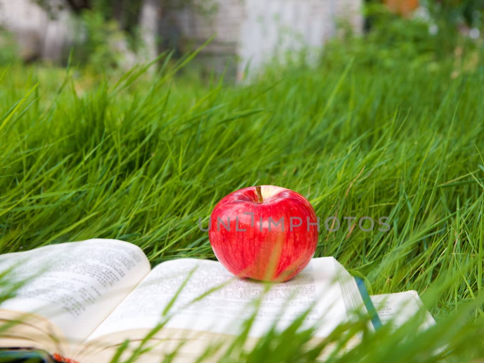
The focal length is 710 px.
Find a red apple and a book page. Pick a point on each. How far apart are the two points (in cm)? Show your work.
Red apple: pixel (264, 233), depth ≈ 46.4 cm
Book page: pixel (228, 299), depth ≈ 43.8 cm
Offset in the image plane ≈ 4.6 cm
Depth offset = 46.4 - 43.8 = 2.6 cm
Total distance = √(offset in the image plane² + depth offset²) = √(4.6² + 2.6²) = 5.3 cm
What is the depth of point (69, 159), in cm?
61.6
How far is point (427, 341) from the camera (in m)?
0.302
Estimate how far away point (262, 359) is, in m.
0.307
